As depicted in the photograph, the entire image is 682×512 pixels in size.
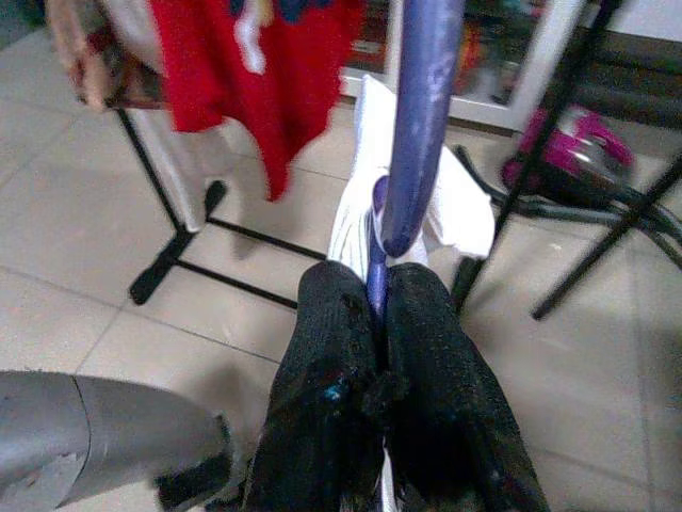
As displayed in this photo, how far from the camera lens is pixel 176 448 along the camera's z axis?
41.6 centimetres

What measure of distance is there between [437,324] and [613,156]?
3.651ft

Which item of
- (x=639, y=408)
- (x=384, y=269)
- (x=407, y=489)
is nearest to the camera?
(x=407, y=489)

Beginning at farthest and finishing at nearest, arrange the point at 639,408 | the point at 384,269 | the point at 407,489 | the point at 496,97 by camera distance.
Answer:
the point at 496,97 > the point at 639,408 > the point at 384,269 > the point at 407,489

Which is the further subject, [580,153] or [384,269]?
[580,153]

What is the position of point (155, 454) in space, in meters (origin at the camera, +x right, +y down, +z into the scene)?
(-0.166, 0.182, 0.384)

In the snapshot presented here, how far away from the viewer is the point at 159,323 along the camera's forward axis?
36.16 inches

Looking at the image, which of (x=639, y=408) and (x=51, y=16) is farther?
(x=639, y=408)

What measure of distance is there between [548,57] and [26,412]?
1.16 metres

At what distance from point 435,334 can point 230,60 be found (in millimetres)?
438

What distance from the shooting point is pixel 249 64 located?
43.9cm

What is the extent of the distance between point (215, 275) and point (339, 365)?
95.3 cm

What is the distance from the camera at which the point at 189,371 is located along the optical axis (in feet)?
2.80

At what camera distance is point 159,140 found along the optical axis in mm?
651

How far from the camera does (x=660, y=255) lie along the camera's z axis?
3.207 feet

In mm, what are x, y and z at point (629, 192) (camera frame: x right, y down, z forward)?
(664, -135, 990)

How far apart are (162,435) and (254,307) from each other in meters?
0.53

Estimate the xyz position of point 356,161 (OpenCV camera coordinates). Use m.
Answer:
(0.004, -0.026, 0.127)

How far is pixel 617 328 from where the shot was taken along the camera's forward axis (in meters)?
0.89

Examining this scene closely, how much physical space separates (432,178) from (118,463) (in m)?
0.39

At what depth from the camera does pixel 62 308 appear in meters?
0.96

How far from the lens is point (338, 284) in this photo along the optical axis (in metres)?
0.08

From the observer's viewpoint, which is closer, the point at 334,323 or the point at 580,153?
the point at 334,323
